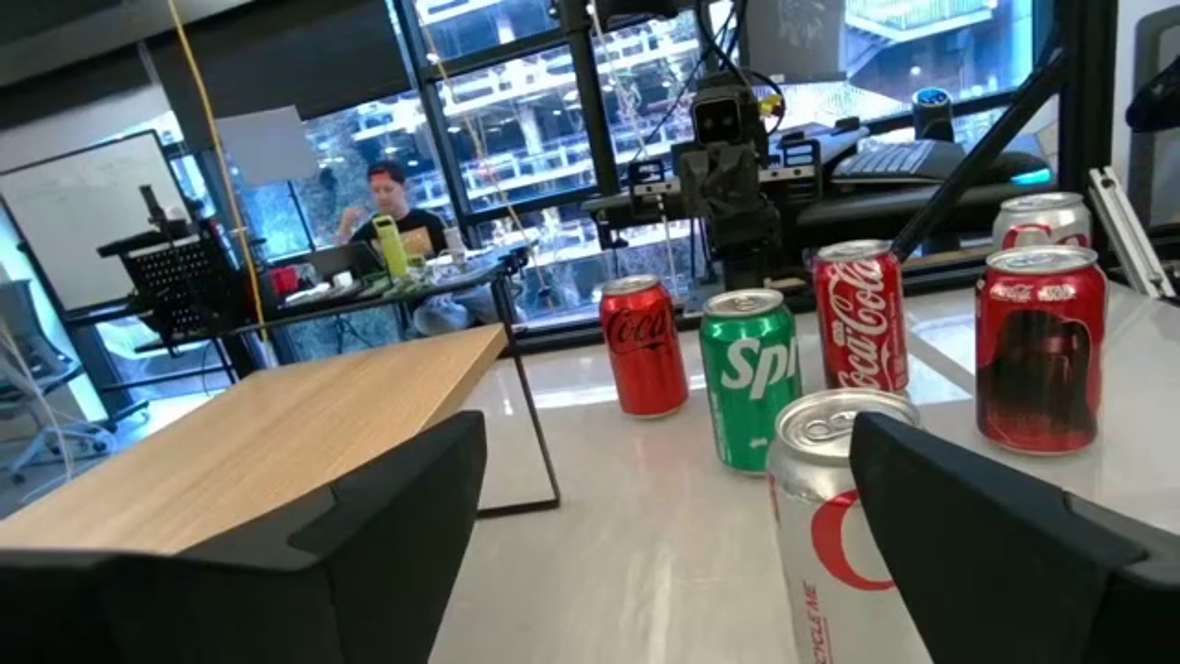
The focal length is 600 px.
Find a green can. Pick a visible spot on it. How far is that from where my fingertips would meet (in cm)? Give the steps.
Where the fingertips would meet: at (651, 442), depth ≈ 11.0 cm
Green can: at (747, 329), depth ≈ 38.1 cm
Ahead = object depth - fingertip depth = 38.1 - 11.0 = 27.1 cm
Right of the fingertips ≈ 8.7 cm
Down from the fingertips ≈ -2.5 cm
Total distance = sqrt(ahead^2 + right^2 + down^2) = sqrt(27.1^2 + 8.7^2 + (-2.5)^2) = 28.6 cm
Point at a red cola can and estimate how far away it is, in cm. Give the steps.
Position in the image: (637, 320)
Edge pixels: (629, 276), (656, 416)
Apparent size = sqrt((656 - 629)^2 + (416 - 276)^2) = 143 px
Real size ≈ 12.8 cm
Depth = focal length * real size / apparent size = 600 * 12.8 / 143 = 53.7 cm
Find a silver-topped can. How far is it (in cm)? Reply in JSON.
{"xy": [1042, 218], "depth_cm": 46.6}
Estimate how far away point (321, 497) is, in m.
0.071
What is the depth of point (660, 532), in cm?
38.8
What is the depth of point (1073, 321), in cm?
33.4
